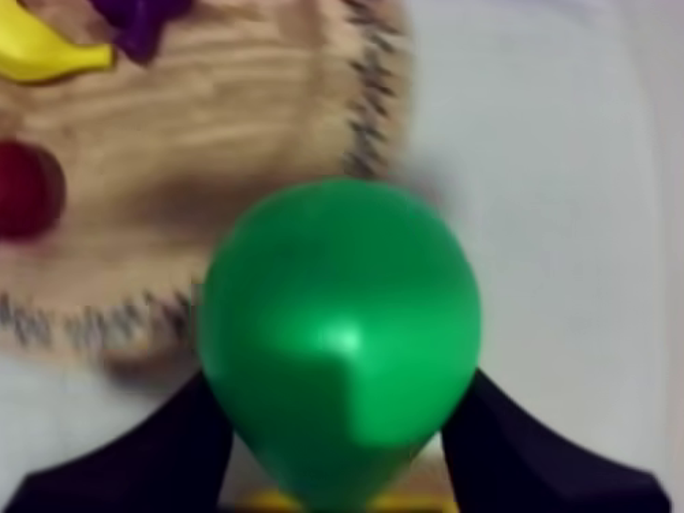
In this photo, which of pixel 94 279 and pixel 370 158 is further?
pixel 370 158

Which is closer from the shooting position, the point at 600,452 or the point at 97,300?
the point at 97,300

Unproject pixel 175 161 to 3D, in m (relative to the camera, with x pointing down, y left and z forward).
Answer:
(-0.044, 0.078, 0.237)

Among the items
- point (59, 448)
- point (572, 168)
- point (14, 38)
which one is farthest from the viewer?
point (572, 168)

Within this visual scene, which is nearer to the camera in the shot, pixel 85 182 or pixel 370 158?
pixel 85 182

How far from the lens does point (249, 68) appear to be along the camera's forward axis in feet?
0.809

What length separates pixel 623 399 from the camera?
1.057 ft

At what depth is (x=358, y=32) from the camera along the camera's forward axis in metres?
0.255

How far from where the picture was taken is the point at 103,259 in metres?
0.225

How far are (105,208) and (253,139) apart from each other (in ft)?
0.252

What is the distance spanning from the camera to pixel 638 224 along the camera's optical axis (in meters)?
0.322

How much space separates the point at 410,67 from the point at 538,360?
185 millimetres

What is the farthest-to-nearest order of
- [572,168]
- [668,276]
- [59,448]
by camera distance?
[668,276], [572,168], [59,448]

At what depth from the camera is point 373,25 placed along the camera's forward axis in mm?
256

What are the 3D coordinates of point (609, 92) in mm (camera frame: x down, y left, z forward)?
(-112, -180, 314)

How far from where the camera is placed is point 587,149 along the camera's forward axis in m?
0.309

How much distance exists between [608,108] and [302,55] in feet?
0.680

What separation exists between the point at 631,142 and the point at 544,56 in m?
0.089

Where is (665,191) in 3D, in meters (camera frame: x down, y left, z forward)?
(-0.047, -0.232, 0.329)

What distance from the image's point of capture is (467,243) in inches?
11.22

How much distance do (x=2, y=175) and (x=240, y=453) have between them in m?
0.172

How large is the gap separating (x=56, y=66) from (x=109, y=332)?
125mm

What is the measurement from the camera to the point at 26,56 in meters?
0.195
